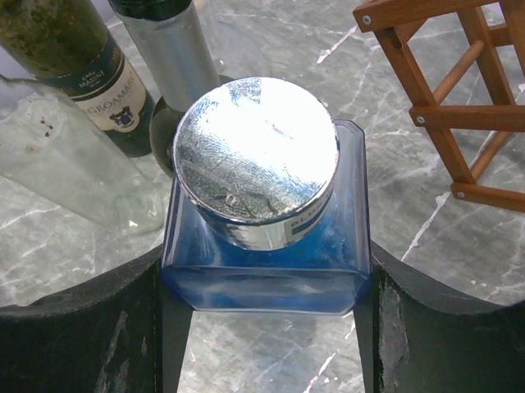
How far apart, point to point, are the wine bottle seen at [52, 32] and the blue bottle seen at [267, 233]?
10.8 in.
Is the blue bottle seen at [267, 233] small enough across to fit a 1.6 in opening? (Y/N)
N.
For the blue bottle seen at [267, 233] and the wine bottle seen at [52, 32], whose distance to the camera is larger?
The wine bottle.
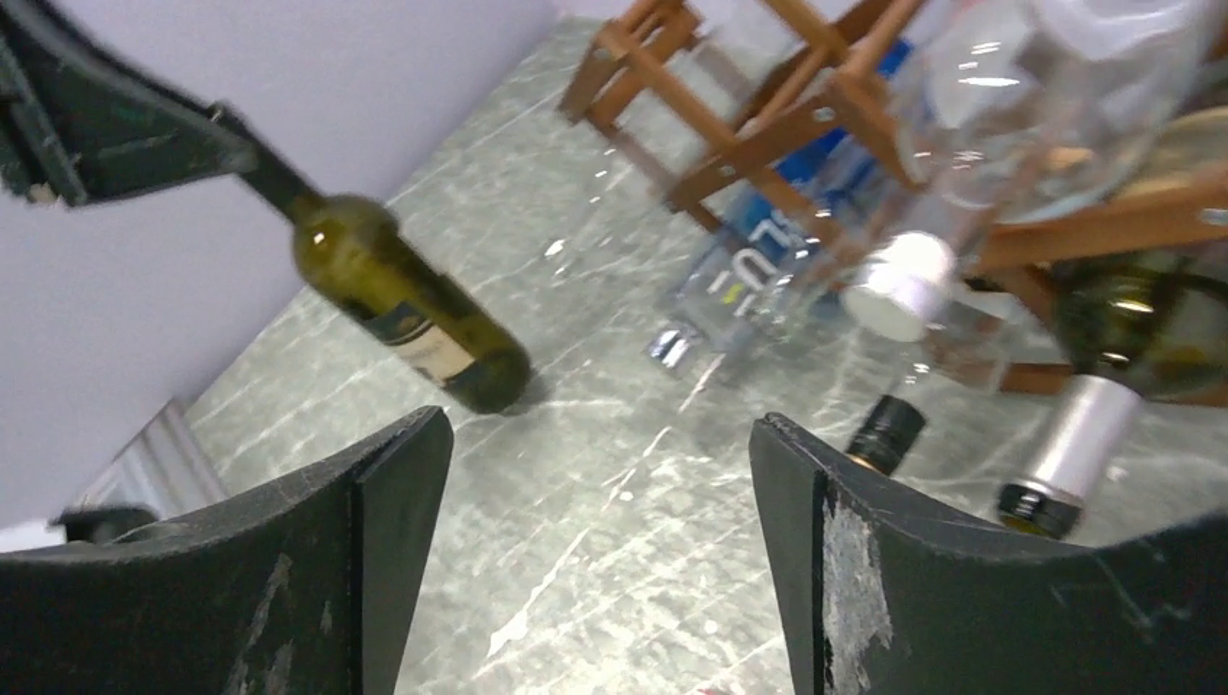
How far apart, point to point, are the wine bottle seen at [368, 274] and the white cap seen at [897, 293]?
12.7 in.
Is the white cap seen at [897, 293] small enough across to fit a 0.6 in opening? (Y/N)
N.
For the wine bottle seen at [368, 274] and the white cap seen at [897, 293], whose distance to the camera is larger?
The wine bottle.
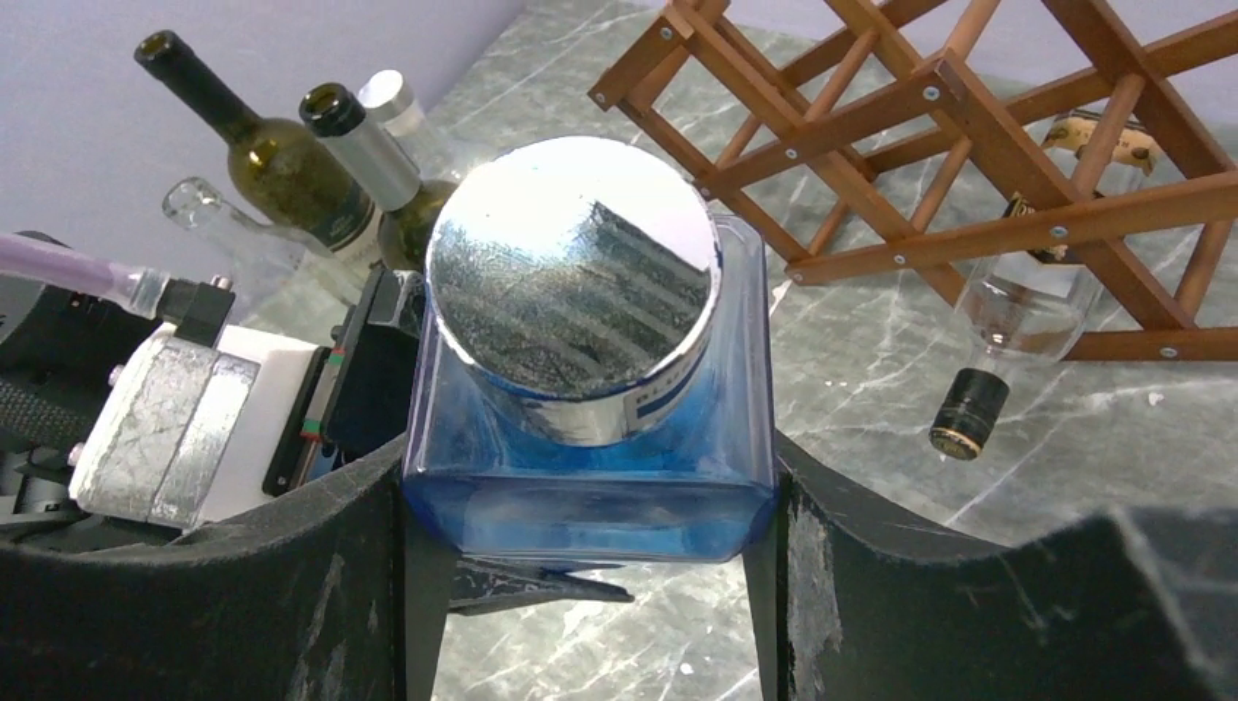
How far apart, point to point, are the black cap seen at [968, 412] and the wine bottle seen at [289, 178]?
19.1 in.
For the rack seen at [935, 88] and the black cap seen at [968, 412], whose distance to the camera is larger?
The black cap.
